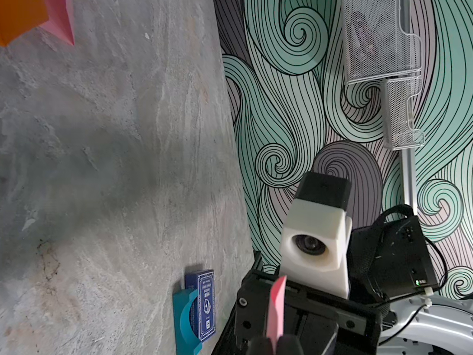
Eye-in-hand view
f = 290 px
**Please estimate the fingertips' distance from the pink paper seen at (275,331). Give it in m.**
0.005 meters.

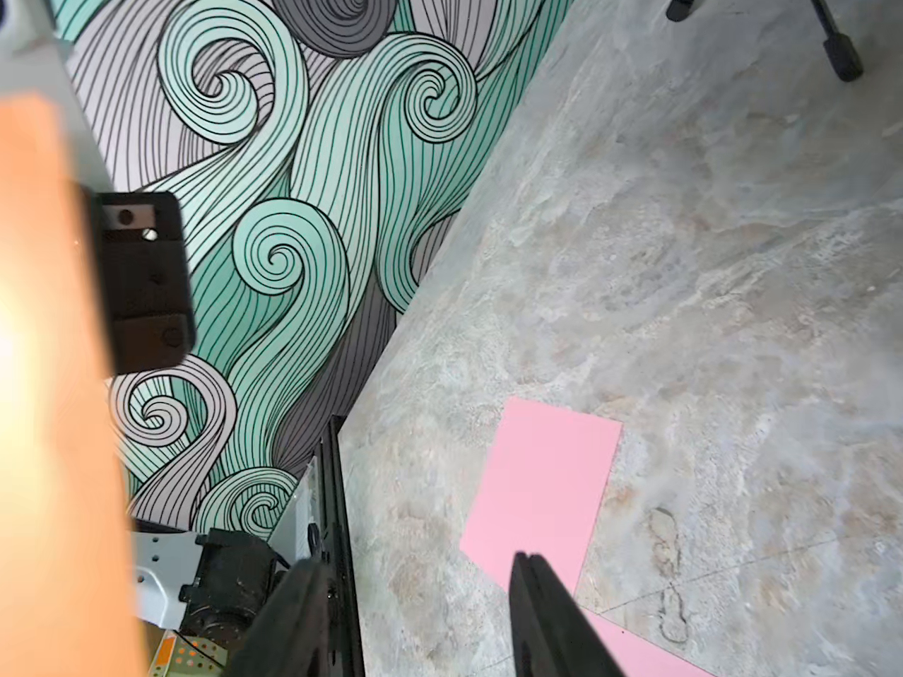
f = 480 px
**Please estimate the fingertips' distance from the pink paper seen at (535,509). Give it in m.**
0.248 meters.

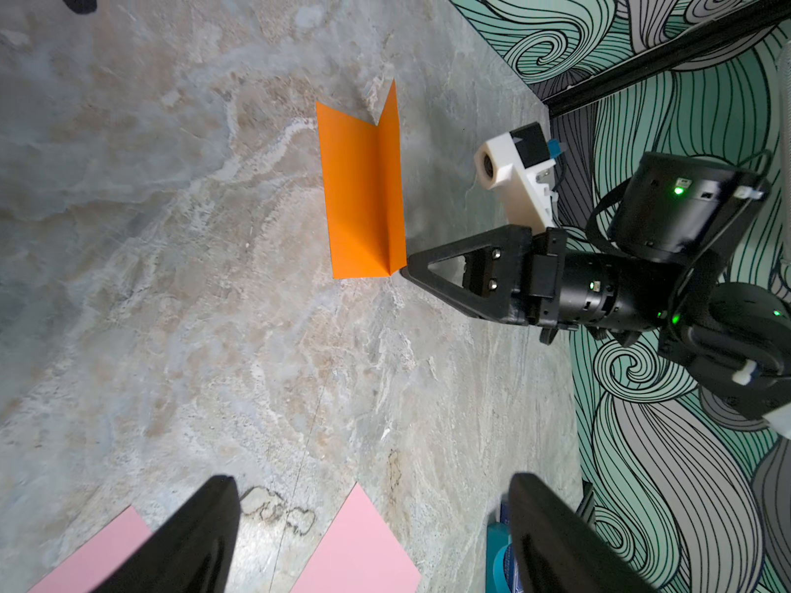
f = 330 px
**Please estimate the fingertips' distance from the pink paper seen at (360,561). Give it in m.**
0.189 meters.

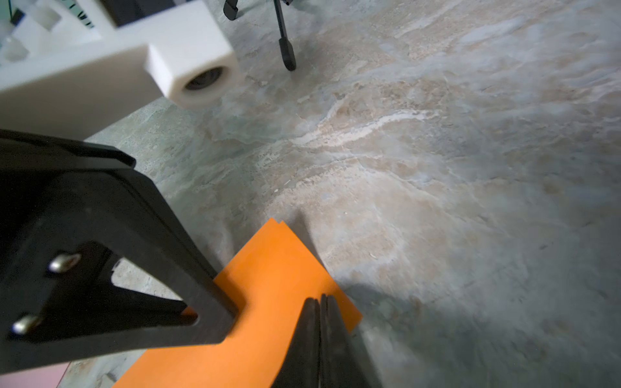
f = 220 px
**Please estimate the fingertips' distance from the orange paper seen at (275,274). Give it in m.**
0.027 meters.

